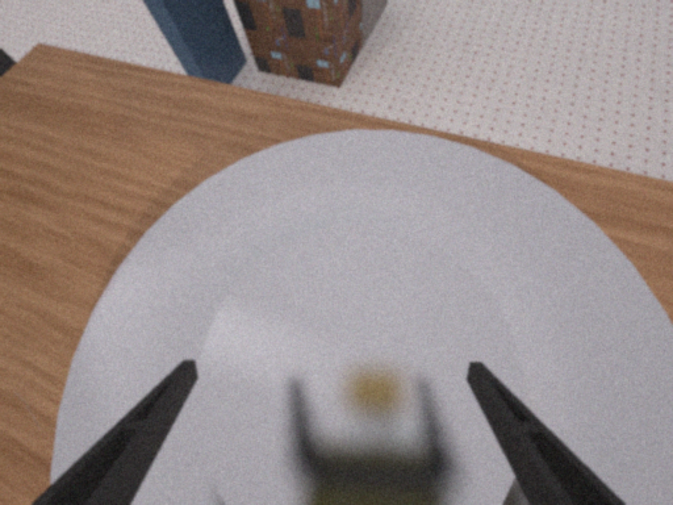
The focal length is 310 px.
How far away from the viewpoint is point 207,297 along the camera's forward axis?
169 mm

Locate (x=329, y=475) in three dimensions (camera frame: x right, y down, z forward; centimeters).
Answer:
(-0.3, 9.6, 13.3)

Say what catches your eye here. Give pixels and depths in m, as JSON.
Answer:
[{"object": "plate", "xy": [375, 333], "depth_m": 0.154}]

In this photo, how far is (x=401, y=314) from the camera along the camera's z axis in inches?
6.15

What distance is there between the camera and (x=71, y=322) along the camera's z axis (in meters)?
0.18

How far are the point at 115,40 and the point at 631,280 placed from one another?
2549mm

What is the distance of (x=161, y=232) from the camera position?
175 millimetres

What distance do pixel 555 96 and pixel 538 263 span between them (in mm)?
1564

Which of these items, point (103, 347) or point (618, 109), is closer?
point (103, 347)

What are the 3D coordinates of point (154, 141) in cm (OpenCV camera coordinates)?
(-13.5, -8.2, 22.9)

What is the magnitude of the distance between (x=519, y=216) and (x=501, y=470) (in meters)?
0.12

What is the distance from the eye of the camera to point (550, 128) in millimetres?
1245

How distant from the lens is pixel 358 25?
142.3 cm

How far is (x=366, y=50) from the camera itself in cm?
154.8

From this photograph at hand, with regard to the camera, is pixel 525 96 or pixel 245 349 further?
pixel 525 96

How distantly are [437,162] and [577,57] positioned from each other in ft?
5.82

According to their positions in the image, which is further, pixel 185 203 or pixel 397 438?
pixel 185 203

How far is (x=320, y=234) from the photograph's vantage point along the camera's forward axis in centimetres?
17.9
